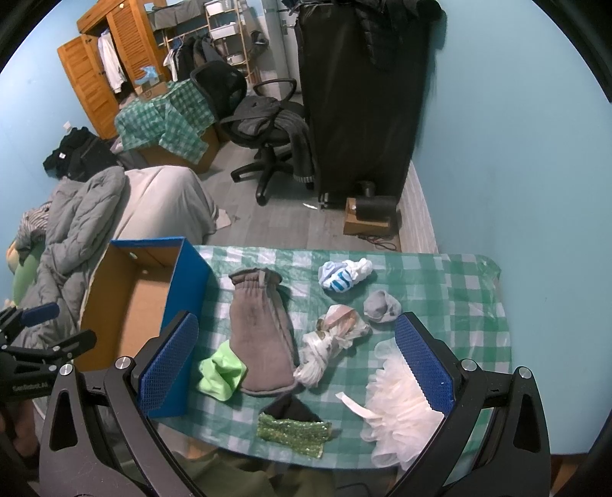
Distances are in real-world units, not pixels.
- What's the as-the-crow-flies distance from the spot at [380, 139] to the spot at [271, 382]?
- 1001mm
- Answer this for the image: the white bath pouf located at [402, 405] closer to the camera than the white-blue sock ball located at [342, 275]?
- Yes
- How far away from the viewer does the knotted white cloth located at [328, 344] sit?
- About 321mm from the camera.
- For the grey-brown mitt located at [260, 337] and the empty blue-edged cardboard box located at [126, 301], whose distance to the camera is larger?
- I'd go with the empty blue-edged cardboard box.
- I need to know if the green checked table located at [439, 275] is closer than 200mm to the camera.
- No
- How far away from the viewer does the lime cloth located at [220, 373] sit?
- Roughly 310mm.
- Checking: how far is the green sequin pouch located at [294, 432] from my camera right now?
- Around 254mm.
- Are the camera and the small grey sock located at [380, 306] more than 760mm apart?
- No
